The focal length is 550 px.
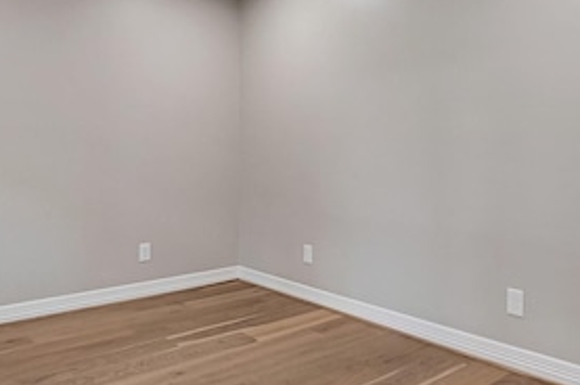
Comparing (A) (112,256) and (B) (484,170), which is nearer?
(B) (484,170)

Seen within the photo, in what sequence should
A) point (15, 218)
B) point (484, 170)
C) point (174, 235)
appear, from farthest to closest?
point (174, 235) > point (15, 218) > point (484, 170)

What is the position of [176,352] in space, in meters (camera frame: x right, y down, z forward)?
(-0.59, 0.82, 2.93)

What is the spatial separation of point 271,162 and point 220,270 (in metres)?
0.98

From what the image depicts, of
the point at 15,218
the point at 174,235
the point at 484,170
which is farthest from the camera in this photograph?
the point at 174,235

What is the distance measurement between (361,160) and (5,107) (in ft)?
7.27

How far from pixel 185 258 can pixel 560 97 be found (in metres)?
2.82

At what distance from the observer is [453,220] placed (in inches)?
116

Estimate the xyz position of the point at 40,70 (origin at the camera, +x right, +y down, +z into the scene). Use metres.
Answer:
(-1.58, -0.79, 3.41)

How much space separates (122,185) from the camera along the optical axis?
3.85m

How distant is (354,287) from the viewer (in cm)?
356

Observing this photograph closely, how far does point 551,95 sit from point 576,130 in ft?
0.65

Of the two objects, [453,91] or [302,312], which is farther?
[302,312]

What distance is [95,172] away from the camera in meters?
3.71

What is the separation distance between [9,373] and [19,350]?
31cm

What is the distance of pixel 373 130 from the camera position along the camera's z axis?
335 centimetres

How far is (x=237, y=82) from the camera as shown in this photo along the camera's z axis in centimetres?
439

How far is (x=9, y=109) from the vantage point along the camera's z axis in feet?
10.9

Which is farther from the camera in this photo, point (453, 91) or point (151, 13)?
point (151, 13)

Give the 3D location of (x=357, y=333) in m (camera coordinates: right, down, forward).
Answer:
(0.39, 0.80, 3.25)

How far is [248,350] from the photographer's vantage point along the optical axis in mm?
2973

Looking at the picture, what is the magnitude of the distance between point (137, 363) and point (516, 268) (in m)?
1.92

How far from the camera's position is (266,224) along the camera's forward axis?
4248mm
